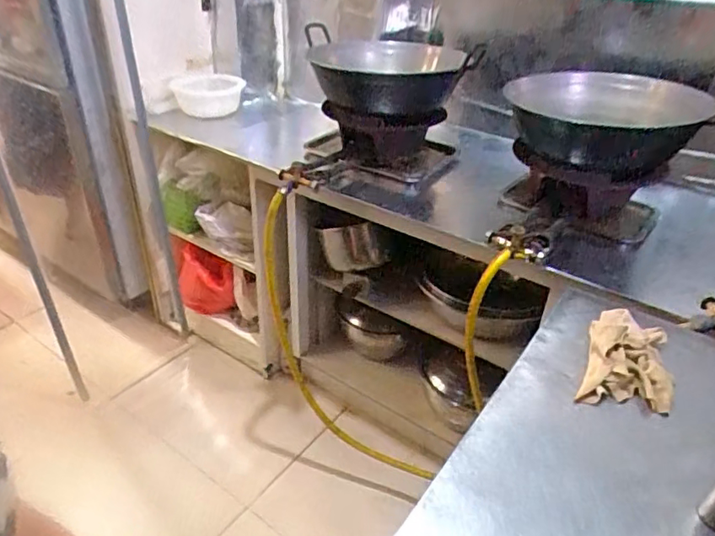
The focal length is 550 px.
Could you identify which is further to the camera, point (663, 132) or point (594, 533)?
point (663, 132)

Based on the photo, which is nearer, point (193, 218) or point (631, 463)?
point (631, 463)

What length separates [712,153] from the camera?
130.8 centimetres

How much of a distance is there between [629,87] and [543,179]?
0.333 m

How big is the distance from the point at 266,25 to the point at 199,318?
90.5cm

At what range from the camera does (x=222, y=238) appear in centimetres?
157.8

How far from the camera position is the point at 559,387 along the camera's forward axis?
736 millimetres

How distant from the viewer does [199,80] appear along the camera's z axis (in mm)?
1411

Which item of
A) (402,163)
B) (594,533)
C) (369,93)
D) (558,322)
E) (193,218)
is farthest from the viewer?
(193,218)

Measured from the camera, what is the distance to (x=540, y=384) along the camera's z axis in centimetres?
74.3

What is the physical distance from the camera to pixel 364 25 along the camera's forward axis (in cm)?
158.9

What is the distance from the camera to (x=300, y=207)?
1.356 m

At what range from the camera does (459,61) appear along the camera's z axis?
137.9 centimetres

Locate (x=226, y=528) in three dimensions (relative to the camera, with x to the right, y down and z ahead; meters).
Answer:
(-0.341, 0.678, 1.418)

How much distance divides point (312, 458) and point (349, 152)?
0.847 metres

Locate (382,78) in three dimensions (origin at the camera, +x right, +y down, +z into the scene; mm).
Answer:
(51, -389, 1123)

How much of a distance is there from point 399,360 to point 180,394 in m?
0.681

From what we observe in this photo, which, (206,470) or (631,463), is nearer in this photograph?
(631,463)

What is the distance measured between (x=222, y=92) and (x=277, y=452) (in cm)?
99.5

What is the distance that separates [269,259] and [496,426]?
101.3 cm

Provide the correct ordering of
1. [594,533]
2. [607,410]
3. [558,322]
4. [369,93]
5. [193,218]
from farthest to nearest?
[193,218], [369,93], [558,322], [607,410], [594,533]

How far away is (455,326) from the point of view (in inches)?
53.23

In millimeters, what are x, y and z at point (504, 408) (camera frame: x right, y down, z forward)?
(189, 180, 700)
